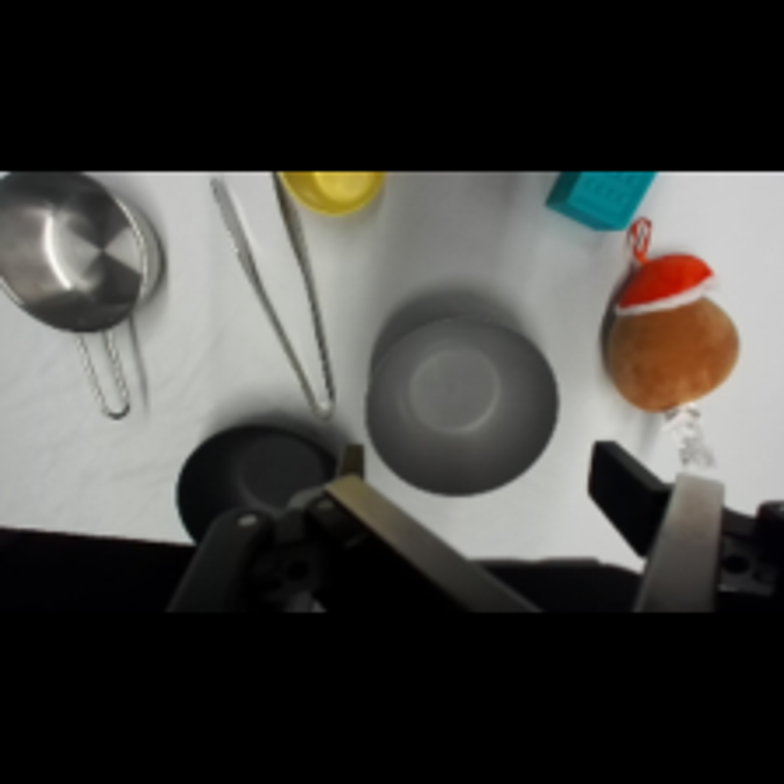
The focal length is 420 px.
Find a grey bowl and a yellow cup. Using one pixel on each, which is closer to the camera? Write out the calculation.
Grey bowl: at (460, 407), depth ≈ 44.4 cm
Yellow cup: at (337, 194), depth ≈ 37.6 cm
Comparison: 37.6 < 44.4
Closer: yellow cup
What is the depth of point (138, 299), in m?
0.363
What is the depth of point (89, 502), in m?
0.481
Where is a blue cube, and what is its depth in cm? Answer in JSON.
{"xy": [596, 201], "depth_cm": 33.7}
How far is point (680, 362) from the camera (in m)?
0.354
